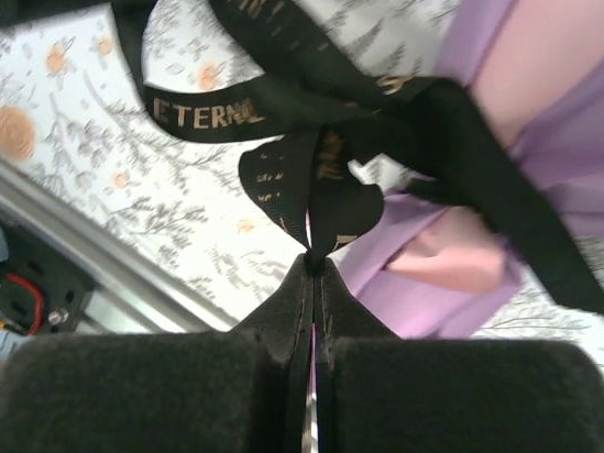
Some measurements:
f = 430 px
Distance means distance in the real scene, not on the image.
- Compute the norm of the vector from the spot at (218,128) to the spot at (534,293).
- 19.4 cm
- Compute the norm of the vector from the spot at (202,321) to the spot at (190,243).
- 5.7 cm
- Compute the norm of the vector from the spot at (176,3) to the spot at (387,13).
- 13.2 cm
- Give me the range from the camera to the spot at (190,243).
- 29.9 cm
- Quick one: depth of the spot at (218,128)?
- 19.1 cm
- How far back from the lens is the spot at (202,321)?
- 30.9 cm
